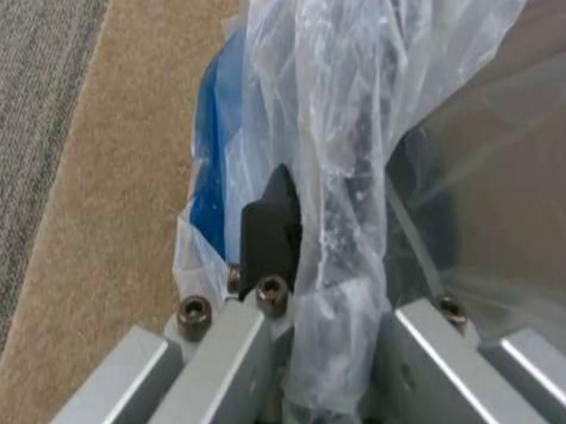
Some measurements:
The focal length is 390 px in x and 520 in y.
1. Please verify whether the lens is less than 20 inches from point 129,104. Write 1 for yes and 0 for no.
1
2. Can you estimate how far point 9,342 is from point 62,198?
0.105 meters
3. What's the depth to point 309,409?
0.096 meters
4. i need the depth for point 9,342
0.316 meters
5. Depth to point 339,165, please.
0.101 meters
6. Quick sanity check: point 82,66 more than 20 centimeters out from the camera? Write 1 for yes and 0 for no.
1
